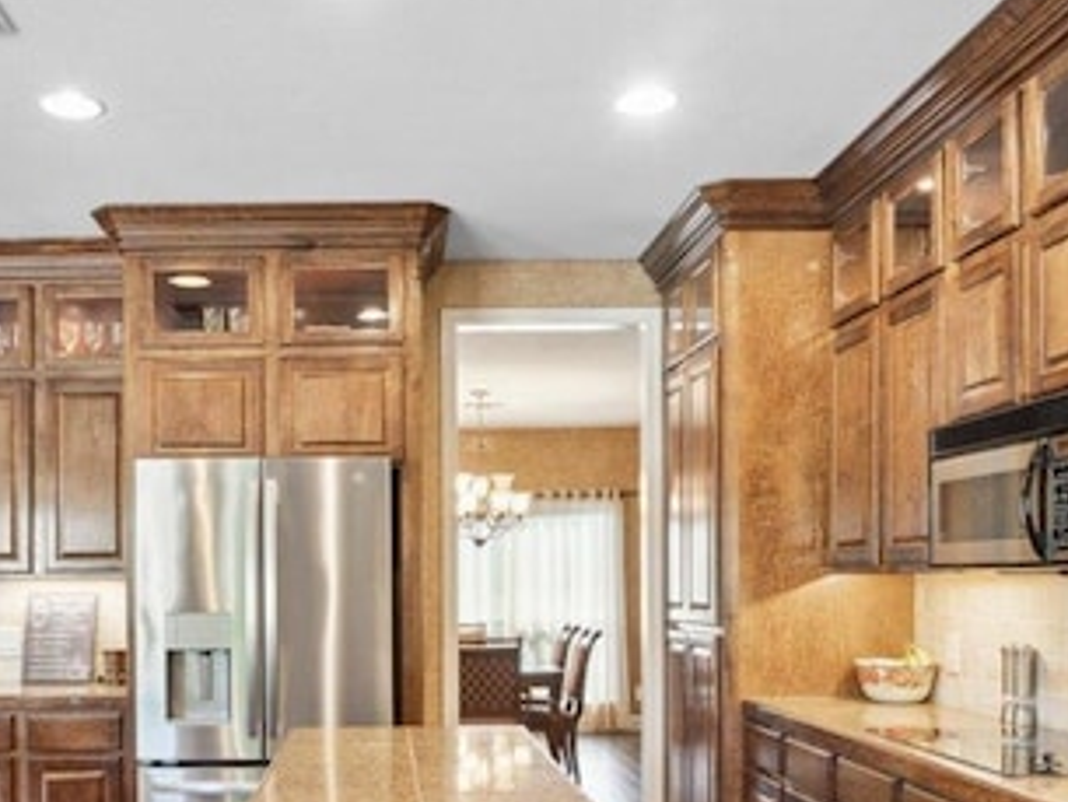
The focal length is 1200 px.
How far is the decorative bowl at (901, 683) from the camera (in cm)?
392.4
